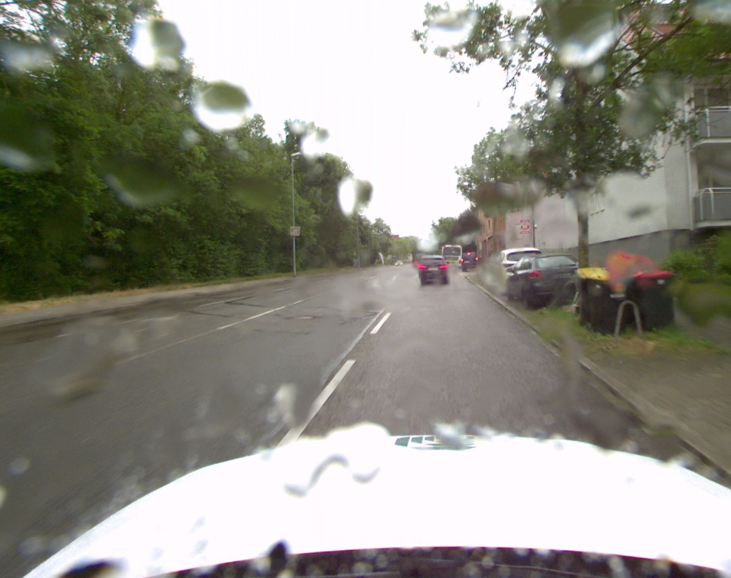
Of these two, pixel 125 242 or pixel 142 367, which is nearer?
pixel 142 367

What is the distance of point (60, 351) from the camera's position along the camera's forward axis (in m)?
8.52

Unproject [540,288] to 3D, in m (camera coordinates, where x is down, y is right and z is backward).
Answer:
(-0.01, 4.53, -11.91)

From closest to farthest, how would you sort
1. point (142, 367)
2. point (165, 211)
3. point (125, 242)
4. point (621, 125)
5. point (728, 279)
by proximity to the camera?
point (142, 367), point (621, 125), point (728, 279), point (165, 211), point (125, 242)

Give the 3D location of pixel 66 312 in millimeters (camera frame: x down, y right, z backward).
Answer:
(615, -8726, -15911)

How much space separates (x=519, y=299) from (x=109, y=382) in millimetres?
11433

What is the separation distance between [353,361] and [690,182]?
46.3 ft

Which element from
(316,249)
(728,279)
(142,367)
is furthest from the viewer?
(316,249)

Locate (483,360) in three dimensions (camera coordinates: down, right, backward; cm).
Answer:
(100, 173, -686)

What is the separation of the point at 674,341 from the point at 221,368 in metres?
6.41

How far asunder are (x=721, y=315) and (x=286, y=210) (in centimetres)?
3550

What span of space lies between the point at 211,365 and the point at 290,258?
42.9 meters

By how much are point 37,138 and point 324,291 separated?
35.4ft

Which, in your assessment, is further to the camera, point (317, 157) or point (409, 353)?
point (317, 157)

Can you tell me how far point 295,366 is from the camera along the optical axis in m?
6.69

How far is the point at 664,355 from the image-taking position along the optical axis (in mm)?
6243

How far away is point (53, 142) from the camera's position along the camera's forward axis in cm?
1781

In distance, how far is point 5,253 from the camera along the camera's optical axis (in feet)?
71.5

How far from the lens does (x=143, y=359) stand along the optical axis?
24.5 ft

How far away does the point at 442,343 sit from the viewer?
7986 mm

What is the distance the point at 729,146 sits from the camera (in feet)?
47.6

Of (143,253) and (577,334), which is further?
(143,253)

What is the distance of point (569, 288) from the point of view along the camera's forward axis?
11.7 metres
